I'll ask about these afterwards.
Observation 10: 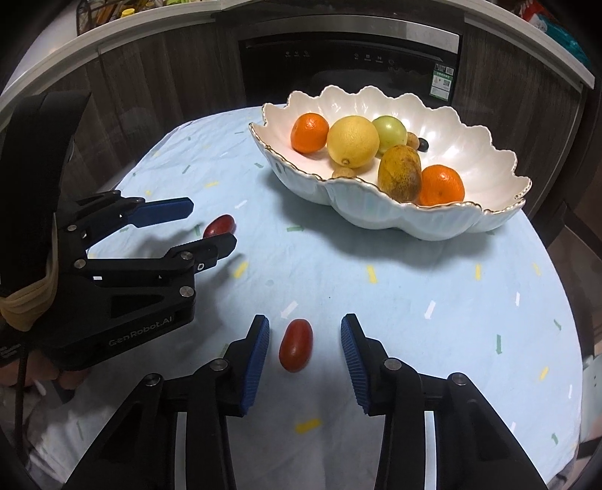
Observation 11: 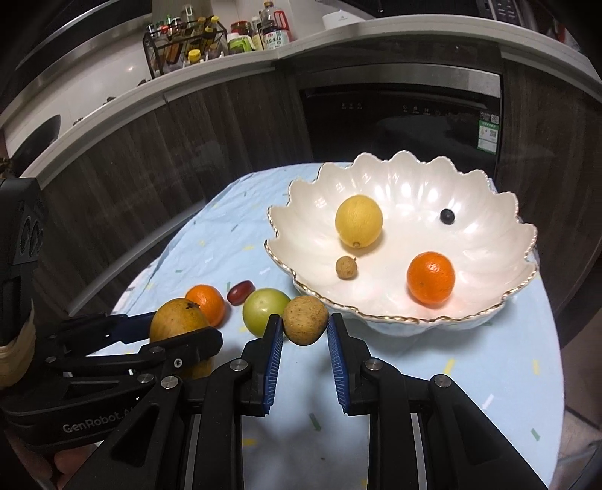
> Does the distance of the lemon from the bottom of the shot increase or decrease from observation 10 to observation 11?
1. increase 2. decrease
2
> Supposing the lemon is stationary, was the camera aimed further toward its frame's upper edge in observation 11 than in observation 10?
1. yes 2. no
1
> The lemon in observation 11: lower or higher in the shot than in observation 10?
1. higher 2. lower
2
